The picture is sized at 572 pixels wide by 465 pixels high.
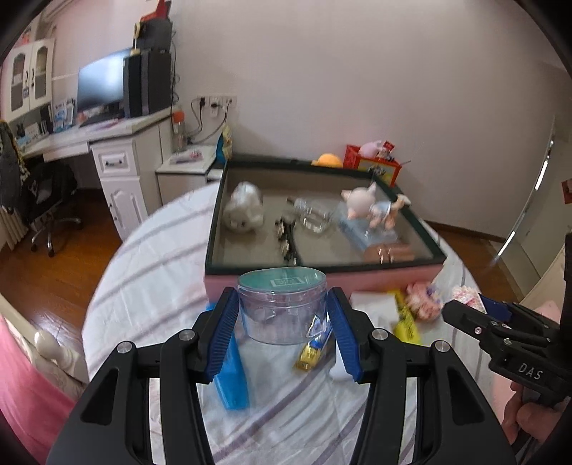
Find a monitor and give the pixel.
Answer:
(100, 82)

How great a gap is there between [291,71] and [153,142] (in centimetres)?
87.1

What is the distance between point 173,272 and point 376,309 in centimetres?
22.2

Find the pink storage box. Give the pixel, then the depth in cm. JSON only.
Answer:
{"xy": [381, 278], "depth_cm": 21.2}

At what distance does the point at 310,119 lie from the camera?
1219 millimetres

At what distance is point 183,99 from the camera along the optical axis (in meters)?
1.097

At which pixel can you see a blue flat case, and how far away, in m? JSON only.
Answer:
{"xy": [232, 379], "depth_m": 0.136}

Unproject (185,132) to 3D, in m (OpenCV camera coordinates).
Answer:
(-0.595, -0.636, 1.167)

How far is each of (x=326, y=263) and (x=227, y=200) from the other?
172mm

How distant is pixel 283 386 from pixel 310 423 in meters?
0.041

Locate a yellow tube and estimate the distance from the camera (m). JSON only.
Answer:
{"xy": [311, 354], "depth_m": 0.163}

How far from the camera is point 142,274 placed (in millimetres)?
214

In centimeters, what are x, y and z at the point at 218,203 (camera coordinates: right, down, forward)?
(-7.5, -3.8, 25.4)

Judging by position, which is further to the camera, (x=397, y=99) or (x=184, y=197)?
(x=397, y=99)

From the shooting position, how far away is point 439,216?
5.484 ft

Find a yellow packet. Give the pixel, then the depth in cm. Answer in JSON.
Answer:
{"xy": [406, 322], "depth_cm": 19.9}

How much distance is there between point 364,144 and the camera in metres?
1.311

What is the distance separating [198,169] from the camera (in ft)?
3.436

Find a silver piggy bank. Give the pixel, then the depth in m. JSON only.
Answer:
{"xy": [243, 211], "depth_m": 0.265}

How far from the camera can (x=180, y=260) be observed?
24.0cm

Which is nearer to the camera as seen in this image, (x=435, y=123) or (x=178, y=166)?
(x=178, y=166)

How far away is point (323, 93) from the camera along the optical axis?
1.111m

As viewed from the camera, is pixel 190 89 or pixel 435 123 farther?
pixel 435 123
